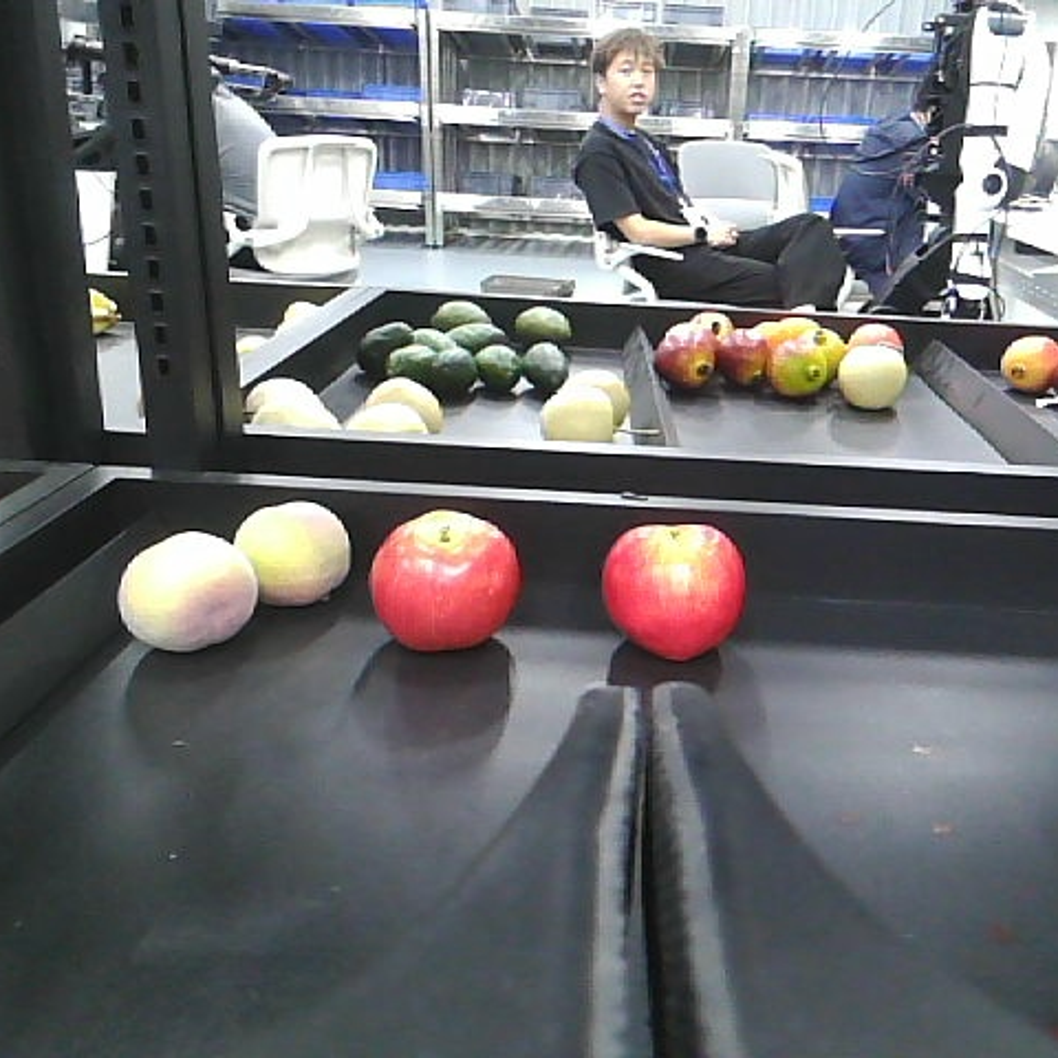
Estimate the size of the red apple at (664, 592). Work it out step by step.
True size ≈ 9.6 cm
Edges: (602, 592), (743, 592)
Size in the image = 743 − 602 = 141 px
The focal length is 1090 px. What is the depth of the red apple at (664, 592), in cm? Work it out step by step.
Depth = focal length × true size ÷ size in the image = 1090 × 9.6 ÷ 141 = 74.2 cm
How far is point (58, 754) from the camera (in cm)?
60.5
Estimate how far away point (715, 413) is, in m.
1.318
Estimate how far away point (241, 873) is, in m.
0.524
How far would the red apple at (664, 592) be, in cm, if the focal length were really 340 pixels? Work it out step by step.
Depth = focal length × true size ÷ size in the image = 340 × 9.6 ÷ 141 = 23.1 cm
